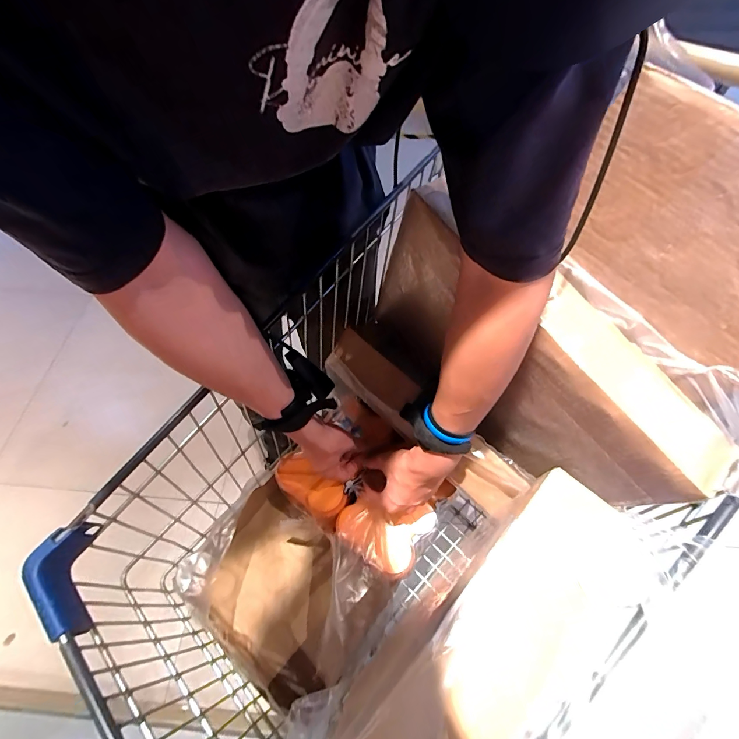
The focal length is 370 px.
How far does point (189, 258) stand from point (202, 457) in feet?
3.088

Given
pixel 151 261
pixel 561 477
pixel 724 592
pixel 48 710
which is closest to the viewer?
pixel 151 261

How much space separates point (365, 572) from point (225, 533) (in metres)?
0.210

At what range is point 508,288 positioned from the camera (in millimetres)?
280

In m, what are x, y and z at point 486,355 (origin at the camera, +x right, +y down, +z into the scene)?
(0.102, -0.012, 0.323)

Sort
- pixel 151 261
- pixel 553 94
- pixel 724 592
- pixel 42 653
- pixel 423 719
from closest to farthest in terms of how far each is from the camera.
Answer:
pixel 553 94 < pixel 423 719 < pixel 151 261 < pixel 42 653 < pixel 724 592

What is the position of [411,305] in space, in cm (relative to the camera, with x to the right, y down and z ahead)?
(5.8, -8.9, 51.5)

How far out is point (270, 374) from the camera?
38.6cm

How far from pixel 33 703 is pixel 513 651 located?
129.4cm

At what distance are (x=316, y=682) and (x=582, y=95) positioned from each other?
702 mm

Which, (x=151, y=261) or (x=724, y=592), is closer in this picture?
(x=151, y=261)

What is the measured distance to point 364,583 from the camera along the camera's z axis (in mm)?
502

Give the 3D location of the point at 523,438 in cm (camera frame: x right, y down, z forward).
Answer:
(19.7, 8.8, 47.5)

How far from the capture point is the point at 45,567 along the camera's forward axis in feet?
1.120

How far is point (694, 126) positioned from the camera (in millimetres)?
296

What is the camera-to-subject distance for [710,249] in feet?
1.048

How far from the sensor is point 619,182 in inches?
13.54

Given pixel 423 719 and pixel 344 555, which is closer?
pixel 423 719

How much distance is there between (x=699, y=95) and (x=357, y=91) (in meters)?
0.278

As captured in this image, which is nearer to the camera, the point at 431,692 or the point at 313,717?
the point at 431,692

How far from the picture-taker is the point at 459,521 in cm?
67.1

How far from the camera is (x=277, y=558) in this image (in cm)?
63.1

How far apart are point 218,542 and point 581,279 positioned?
0.571 m
